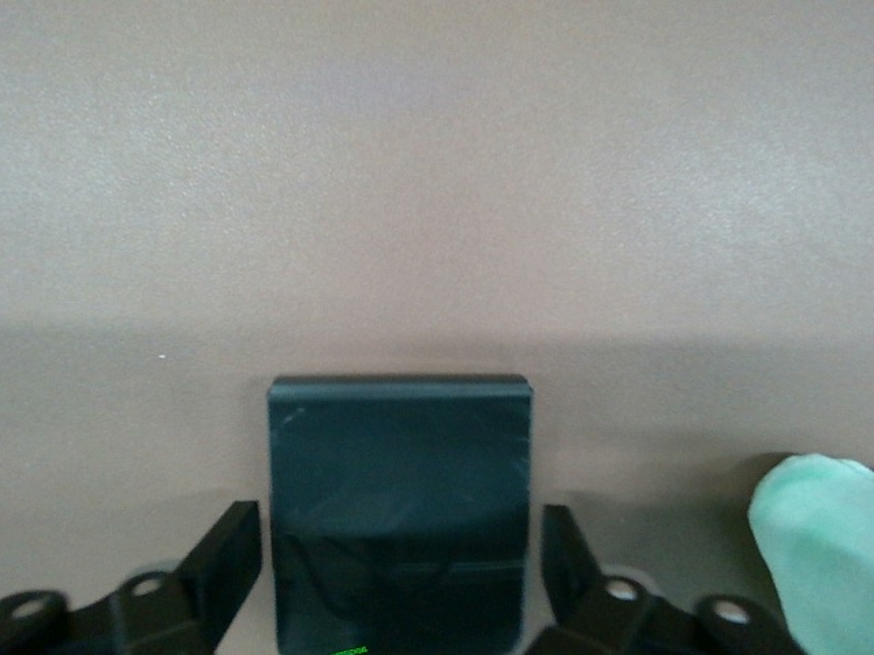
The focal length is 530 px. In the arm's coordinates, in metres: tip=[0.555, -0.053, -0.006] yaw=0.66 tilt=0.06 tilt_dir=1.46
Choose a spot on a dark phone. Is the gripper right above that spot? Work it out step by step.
Dark phone: pixel (400, 466)
Spot straight below the gripper: (405, 521)
Offset right in the image ≈ 0.000 m
Offset up in the image ≈ 0.026 m
Image right, in the arm's axes = (cos(yaw), sin(yaw)) = (cos(0.66), sin(0.66)) = (0.790, 0.613)
Image up, in the arm's axes = (-sin(yaw), cos(yaw)) = (-0.613, 0.790)
Move = offset right × image right + offset up × image up = 0.000 × (0.790, 0.613) + 0.026 × (-0.613, 0.790) = (-0.016, 0.021) m
Target = tip + move = (0.555, -0.053) + (-0.016, 0.021) = (0.539, -0.032) m
Length of the move = √((-0.016)² + 0.021²) = 0.026 m
Lined up (within 0.02 m)? 0.026 ≥ 0.02, so no
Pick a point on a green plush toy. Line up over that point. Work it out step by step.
Green plush toy: pixel (817, 547)
Spot straight below the gripper: (405, 521)
Offset right in the image ≈ 0.109 m
Offset up in the image ≈ 0.002 m
Image right, in the arm's axes = (cos(yaw), sin(yaw)) = (cos(0.66), sin(0.66)) = (0.790, 0.613)
Image up, in the arm's axes = (-sin(yaw), cos(yaw)) = (-0.613, 0.790)
Move = offset right × image right + offset up × image up = 0.109 × (0.790, 0.613) + 0.002 × (-0.613, 0.790) = (0.085, 0.068) m
Target = tip + move = (0.555, -0.053) + (0.085, 0.068) = (0.640, 0.015) m
Length of the move = √(0.085² + 0.068²) = 0.109 m
Already lined up (within 0.02 m)? 0.109 ≥ 0.02, so no
